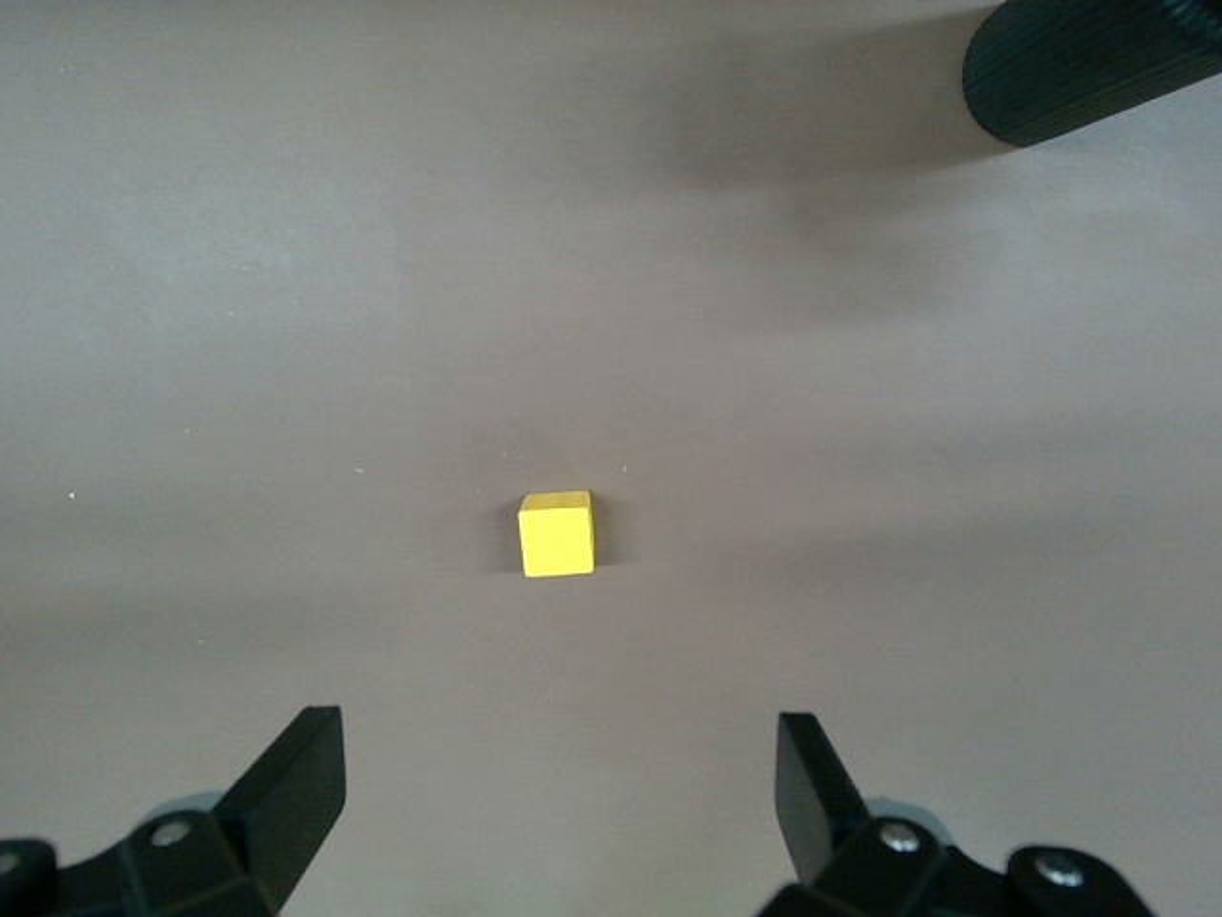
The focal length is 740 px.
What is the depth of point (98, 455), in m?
0.555
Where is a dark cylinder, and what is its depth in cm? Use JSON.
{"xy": [1054, 67], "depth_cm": 40.1}
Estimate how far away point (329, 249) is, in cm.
52.8
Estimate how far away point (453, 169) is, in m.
0.519
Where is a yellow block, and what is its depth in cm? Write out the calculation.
Pixel: (554, 520)
Opposite edges: (553, 494), (558, 574)
Apparent span = sqrt((558 - 553)**2 + (574 - 494)**2) = 80 px
True span ~ 5.8 cm
Depth = focal length * true span / apparent span = 740 * 5.8 / 80 = 53.6 cm
